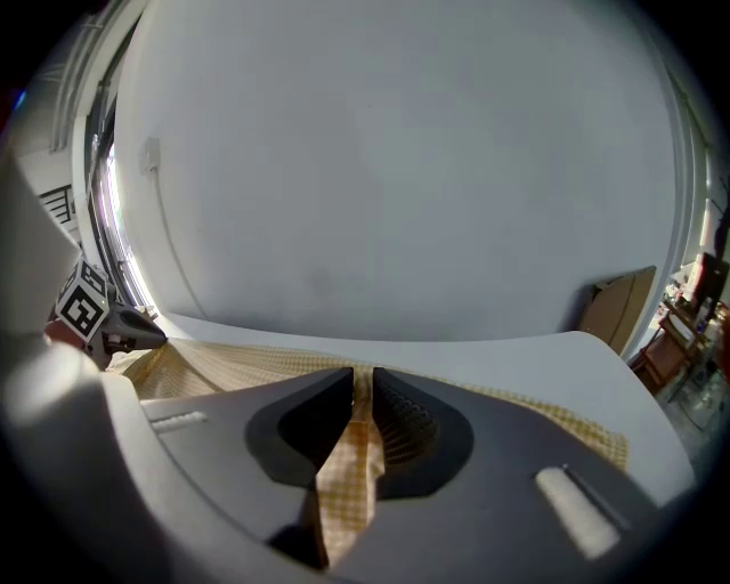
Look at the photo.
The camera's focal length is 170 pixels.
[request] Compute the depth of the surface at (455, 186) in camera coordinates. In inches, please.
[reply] 8.4 in
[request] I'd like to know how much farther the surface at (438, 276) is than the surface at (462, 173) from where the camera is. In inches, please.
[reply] 2.9 in
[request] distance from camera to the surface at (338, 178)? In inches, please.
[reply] 9.1 in
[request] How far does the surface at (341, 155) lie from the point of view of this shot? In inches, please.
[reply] 8.4 in
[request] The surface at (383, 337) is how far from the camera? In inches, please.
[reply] 13.6 in
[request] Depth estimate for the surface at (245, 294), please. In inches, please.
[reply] 13.9 in
